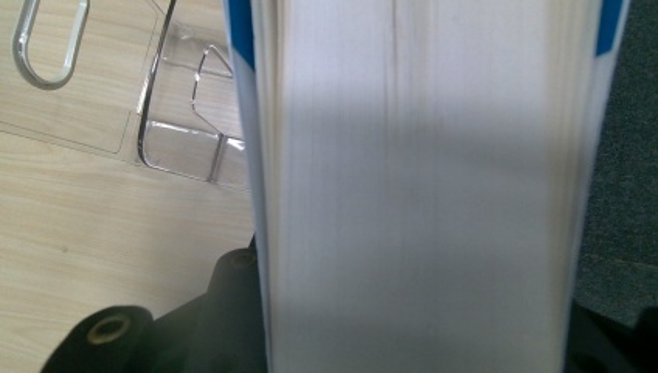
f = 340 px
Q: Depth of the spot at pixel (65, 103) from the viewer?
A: 31.9 centimeters
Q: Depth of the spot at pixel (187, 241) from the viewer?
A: 30.7 centimeters
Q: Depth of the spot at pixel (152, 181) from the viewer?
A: 31.2 centimeters
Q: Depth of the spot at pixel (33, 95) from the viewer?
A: 32.0 centimeters
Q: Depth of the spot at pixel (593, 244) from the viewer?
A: 92.1 centimeters
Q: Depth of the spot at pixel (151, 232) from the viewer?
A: 30.9 centimeters
